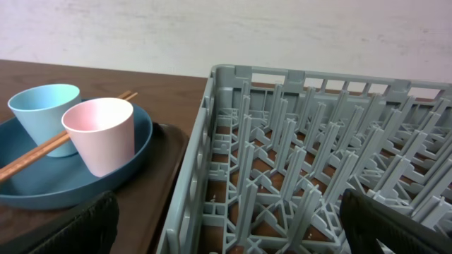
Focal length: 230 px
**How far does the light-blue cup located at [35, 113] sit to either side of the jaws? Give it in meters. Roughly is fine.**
0.22 to the left

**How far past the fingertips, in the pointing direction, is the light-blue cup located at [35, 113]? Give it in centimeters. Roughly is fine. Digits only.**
17

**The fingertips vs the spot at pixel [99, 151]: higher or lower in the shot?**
lower

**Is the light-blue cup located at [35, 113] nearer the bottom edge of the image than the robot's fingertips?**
no

